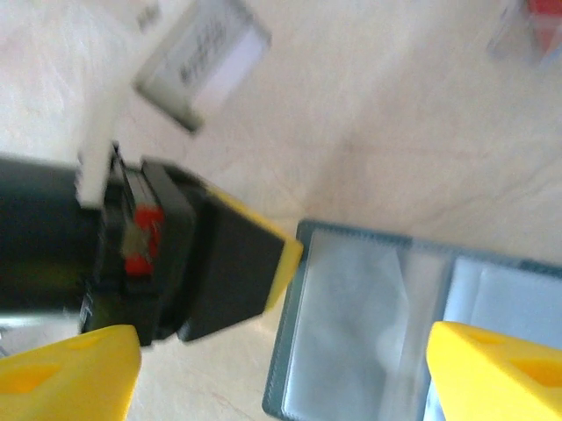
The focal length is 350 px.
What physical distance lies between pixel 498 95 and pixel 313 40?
0.10m

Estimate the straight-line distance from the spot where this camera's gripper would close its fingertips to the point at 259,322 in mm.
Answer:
106

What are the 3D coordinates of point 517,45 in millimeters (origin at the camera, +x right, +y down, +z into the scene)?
(102, -71, 145)

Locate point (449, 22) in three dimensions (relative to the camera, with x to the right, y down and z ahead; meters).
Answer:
(0.079, -0.087, 0.157)

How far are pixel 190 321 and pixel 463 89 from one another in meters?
0.15

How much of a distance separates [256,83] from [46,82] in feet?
0.71

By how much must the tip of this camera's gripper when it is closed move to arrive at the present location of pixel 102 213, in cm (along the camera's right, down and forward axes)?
(-5.1, -3.5, 0.5)

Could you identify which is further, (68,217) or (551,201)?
(551,201)

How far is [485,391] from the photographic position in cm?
6.9

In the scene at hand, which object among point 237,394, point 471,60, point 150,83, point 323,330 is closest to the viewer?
point 150,83

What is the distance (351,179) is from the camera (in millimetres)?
175

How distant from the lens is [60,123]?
288 millimetres

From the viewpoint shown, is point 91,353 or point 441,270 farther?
point 441,270

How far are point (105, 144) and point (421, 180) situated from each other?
5.18 inches

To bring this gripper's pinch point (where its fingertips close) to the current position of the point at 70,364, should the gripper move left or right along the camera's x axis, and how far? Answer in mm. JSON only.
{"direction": "left", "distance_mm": 43}

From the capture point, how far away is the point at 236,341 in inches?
7.92

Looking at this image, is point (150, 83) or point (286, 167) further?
point (286, 167)

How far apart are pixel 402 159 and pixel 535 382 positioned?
0.12 meters

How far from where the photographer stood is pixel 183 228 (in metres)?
0.10

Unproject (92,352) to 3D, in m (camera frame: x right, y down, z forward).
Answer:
(-0.040, 0.031, 0.074)

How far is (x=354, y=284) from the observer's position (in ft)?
0.56

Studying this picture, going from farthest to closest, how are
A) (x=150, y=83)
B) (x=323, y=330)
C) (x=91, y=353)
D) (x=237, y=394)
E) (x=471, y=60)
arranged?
(x=237, y=394)
(x=323, y=330)
(x=471, y=60)
(x=150, y=83)
(x=91, y=353)

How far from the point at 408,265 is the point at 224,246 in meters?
0.09

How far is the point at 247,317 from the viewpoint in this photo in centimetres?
14.7

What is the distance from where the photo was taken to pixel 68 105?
284mm

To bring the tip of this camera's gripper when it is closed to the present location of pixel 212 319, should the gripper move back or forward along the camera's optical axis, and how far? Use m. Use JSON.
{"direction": "forward", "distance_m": 0.044}

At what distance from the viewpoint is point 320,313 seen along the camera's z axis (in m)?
0.18
